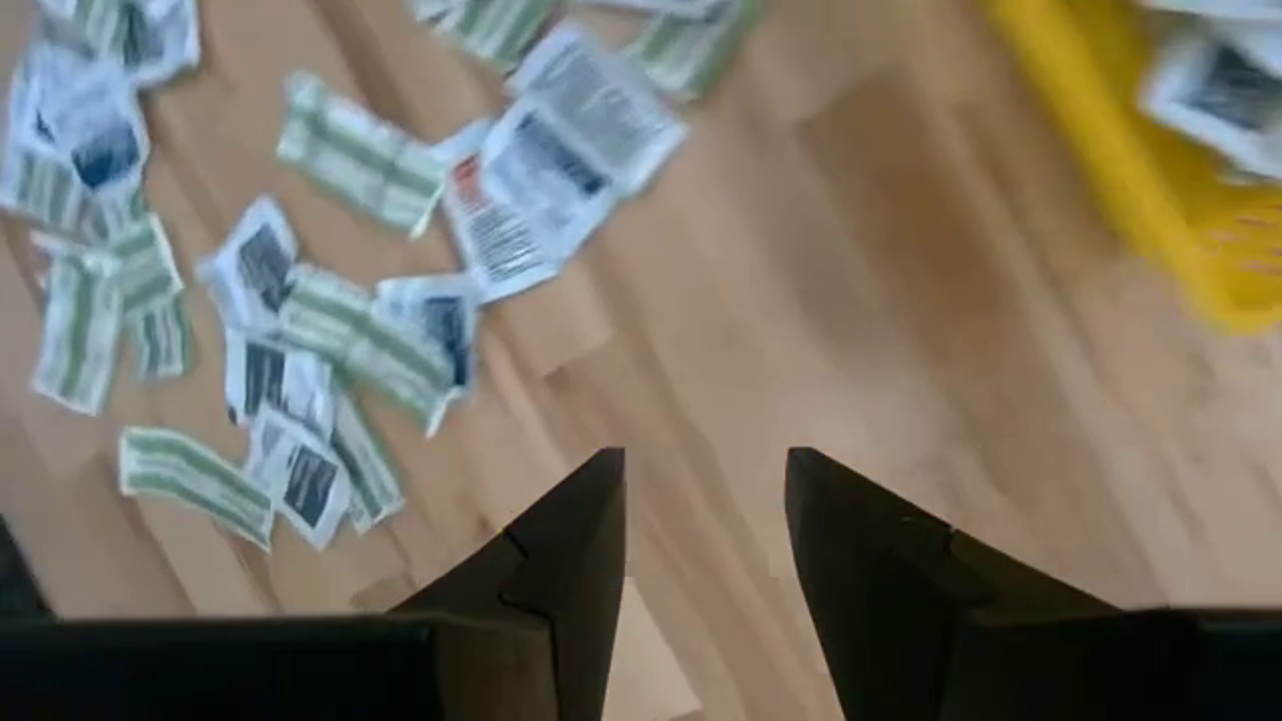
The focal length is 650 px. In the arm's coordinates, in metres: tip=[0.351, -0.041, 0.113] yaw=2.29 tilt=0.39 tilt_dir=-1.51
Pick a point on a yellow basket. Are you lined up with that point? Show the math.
Yellow basket: pixel (1122, 163)
Going straight down, the gripper lands at: (794, 372)
Offset right in the image ~ 0.081 m
Offset up in the image ~ 0.061 m
Image right, in the arm's axes = (cos(yaw), sin(yaw)) = (cos(2.29), sin(2.29)) = (-0.659, 0.752)
Image up, in the arm's axes = (-sin(yaw), cos(yaw)) = (-0.752, -0.659)
Move = offset right * image right + offset up * image up = 0.081 * (-0.659, 0.752) + 0.061 * (-0.752, -0.659) = (-0.099, 0.021) m
New position = tip + move = (0.351, -0.041) + (-0.099, 0.021) = (0.252, -0.020) m
Length of the move = sqrt((-0.099)**2 + 0.021**2) = 0.101 m
Lined up (within 0.02 m)? 0.101 >= 0.02, so no
